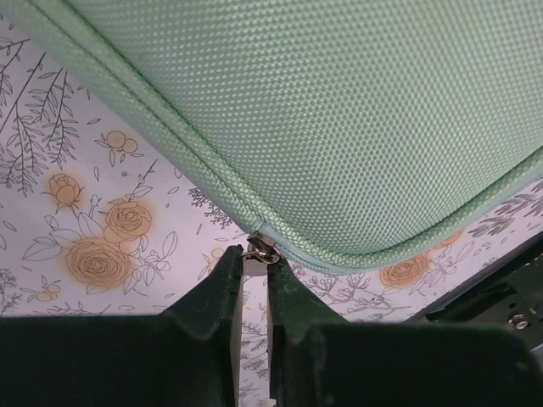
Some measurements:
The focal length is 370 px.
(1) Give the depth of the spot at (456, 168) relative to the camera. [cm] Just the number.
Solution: 11.2
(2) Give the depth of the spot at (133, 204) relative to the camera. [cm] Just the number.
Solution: 21.6
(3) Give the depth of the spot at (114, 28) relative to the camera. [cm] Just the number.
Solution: 9.0
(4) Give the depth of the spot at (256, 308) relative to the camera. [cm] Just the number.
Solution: 27.9
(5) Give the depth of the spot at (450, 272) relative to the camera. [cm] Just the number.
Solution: 29.4
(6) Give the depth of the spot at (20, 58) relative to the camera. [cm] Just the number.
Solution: 16.7
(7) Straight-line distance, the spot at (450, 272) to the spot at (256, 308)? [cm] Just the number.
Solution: 15.7
